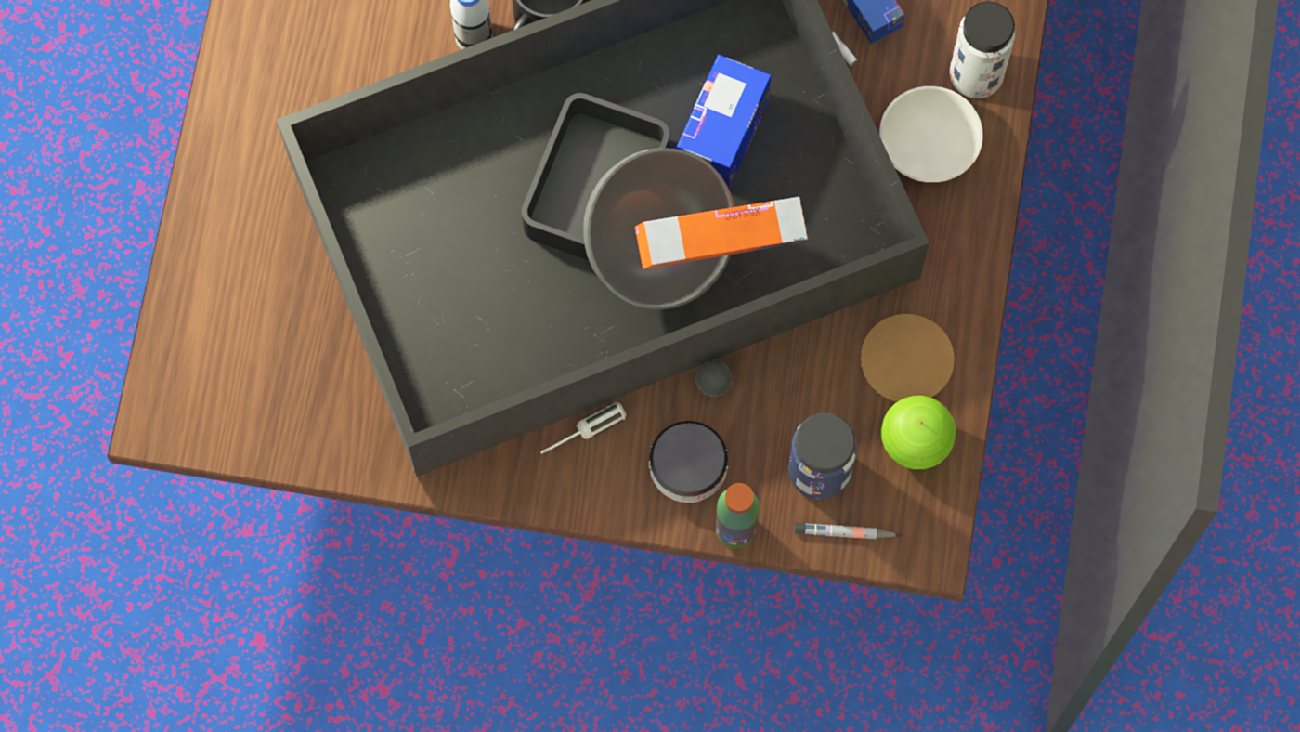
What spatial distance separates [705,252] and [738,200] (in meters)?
0.177

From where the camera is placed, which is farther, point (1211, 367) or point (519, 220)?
point (519, 220)

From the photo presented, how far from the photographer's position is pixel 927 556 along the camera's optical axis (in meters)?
3.420

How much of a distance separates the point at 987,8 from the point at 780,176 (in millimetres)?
300

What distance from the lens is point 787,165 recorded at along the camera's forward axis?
139.75 inches

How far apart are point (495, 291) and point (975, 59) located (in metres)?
0.587

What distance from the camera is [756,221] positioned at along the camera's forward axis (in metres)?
3.397

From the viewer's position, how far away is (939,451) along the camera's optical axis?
3.395 metres

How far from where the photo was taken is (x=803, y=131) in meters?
3.562

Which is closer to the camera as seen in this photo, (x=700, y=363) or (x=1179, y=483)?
(x=1179, y=483)

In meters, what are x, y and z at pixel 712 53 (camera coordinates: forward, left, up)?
(3.590, -0.071, 0.355)

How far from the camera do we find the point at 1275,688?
13.292 feet

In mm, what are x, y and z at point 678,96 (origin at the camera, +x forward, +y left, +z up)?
(3574, -32, 305)

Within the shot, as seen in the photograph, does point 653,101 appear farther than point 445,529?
No

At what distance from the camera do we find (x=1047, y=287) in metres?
4.211

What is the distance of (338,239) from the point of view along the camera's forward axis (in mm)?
3525

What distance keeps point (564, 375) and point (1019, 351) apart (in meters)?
1.012
